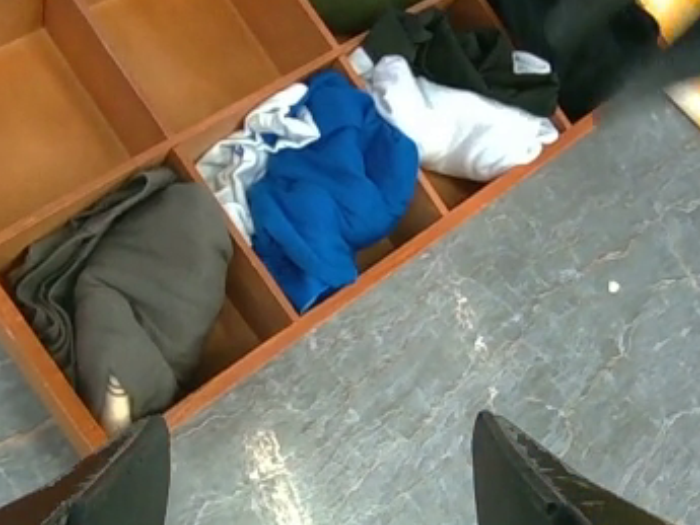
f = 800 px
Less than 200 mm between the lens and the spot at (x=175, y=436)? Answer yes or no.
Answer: no
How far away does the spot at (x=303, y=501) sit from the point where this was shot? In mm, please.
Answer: about 332 mm
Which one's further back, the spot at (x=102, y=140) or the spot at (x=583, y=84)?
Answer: the spot at (x=583, y=84)
